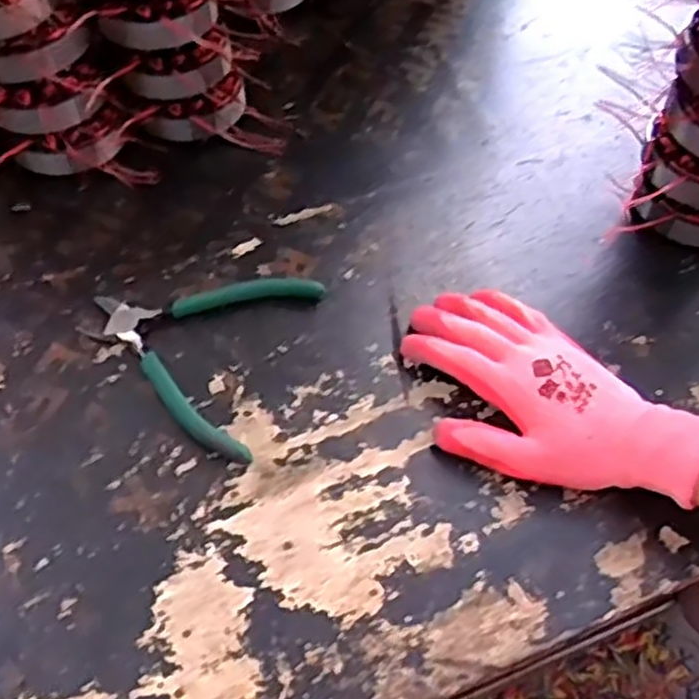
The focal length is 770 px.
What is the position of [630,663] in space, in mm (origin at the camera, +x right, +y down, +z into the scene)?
(336, 373, 919)

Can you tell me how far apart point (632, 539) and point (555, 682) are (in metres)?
0.559

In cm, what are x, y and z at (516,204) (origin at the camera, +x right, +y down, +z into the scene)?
(12.8, -11.1, 57.4)

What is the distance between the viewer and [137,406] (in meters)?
0.486

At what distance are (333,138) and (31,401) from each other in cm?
29.5

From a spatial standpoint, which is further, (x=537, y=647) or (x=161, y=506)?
(x=161, y=506)

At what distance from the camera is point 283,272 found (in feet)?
1.772

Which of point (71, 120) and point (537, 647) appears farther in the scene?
point (71, 120)

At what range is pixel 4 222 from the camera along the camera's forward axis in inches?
21.93

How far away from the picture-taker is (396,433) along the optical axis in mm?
477

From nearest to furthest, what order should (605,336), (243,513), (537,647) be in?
(537,647)
(243,513)
(605,336)

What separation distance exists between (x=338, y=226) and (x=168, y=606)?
27.9cm

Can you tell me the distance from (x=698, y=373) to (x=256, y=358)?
29.0 centimetres

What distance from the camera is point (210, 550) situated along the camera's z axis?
0.441 metres

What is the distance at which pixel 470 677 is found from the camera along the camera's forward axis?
40.0 centimetres

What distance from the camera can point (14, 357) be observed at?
0.505 m

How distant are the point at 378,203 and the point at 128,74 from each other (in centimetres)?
20.0

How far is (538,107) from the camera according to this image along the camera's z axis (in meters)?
0.623

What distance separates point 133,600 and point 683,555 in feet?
0.997

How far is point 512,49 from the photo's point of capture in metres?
0.660

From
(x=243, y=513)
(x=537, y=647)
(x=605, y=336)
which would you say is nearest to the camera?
(x=537, y=647)

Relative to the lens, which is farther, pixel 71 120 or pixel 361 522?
pixel 71 120

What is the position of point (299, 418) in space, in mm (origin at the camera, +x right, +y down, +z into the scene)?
(-30, 42, 483)
